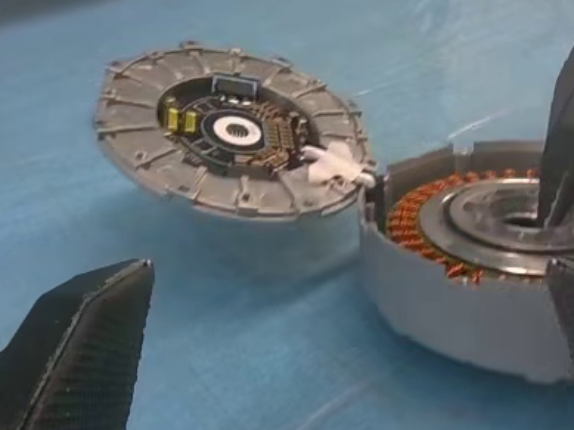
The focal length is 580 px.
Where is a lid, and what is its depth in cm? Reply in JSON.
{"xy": [232, 132], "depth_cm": 18.4}
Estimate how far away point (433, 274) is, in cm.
14.1
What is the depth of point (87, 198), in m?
0.235
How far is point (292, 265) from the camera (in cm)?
19.6
